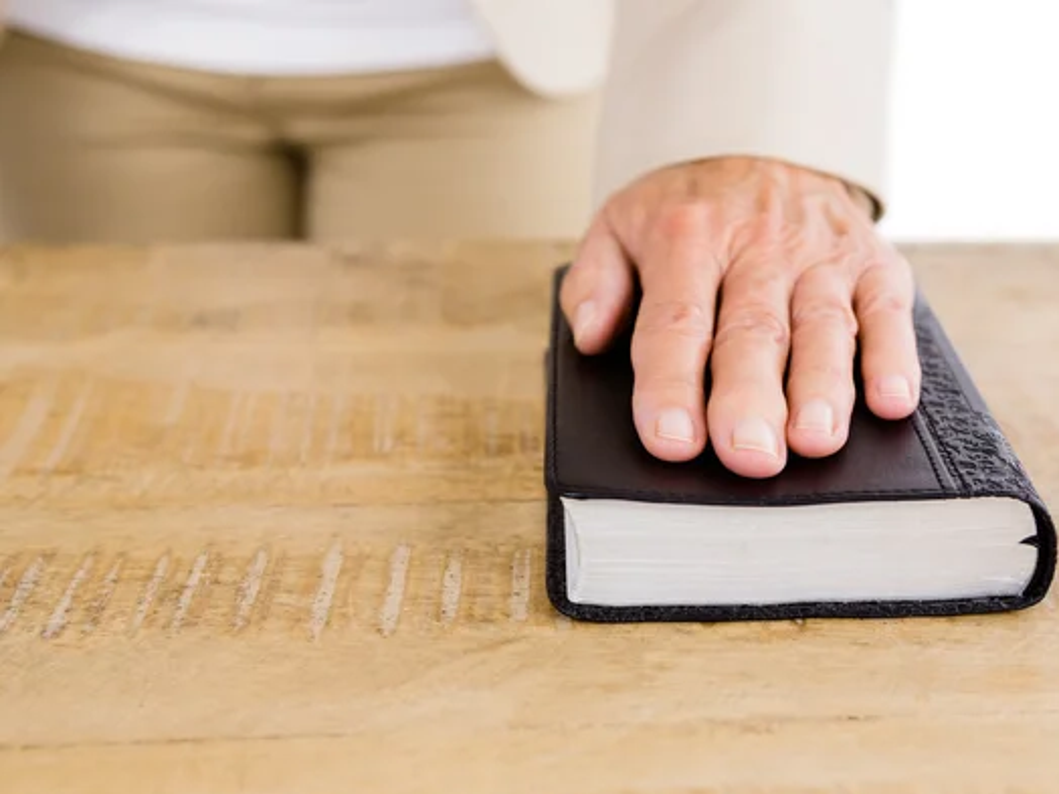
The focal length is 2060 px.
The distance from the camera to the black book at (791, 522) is 0.579 m.
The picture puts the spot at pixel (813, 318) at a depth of 0.661 m.
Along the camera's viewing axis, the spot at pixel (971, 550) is 0.586 m out.
